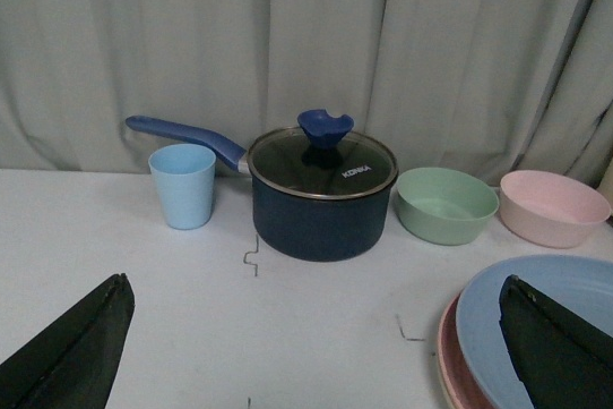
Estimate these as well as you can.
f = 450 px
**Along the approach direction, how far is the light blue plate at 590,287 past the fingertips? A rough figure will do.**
0.24 meters

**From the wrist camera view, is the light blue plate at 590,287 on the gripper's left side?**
no

